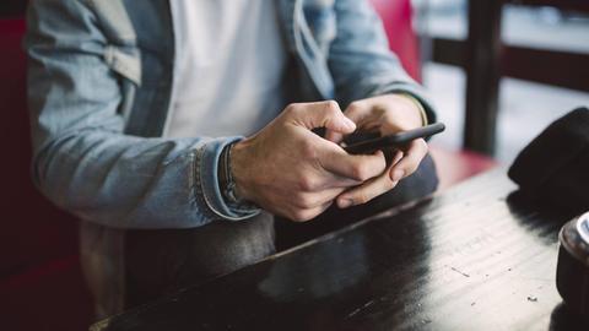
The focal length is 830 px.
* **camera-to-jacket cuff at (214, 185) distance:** 97.9 cm
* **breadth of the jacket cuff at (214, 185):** 9.6 cm
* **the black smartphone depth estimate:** 92.1 cm
